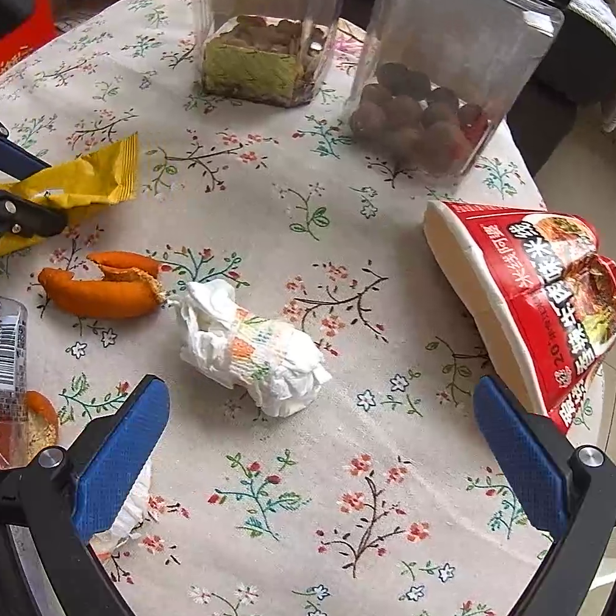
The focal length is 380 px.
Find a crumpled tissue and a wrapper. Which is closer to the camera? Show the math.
Crumpled tissue: at (257, 347), depth: about 13.4 cm
Wrapper: at (98, 170), depth: about 17.2 cm
Compare the depths: 13.4 < 17.2
Closer: crumpled tissue
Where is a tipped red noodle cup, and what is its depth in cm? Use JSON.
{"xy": [537, 304], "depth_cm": 14.9}
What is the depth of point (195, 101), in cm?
23.6
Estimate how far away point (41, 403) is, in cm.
12.8
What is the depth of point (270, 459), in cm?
14.8
